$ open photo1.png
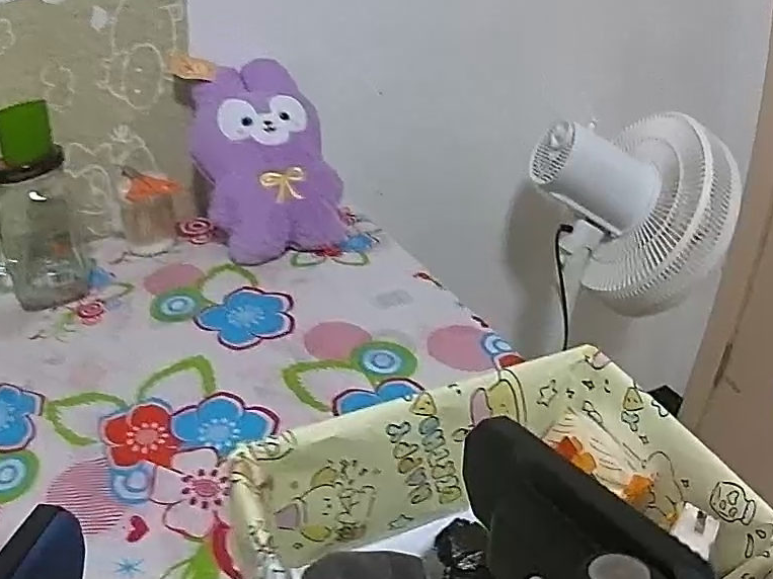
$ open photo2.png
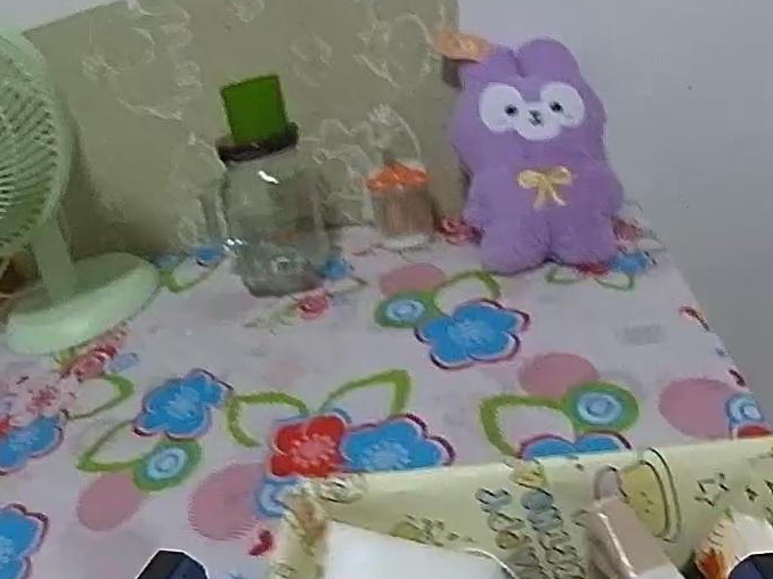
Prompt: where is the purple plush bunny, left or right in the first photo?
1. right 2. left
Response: 2

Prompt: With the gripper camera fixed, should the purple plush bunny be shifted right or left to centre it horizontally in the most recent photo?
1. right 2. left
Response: 2

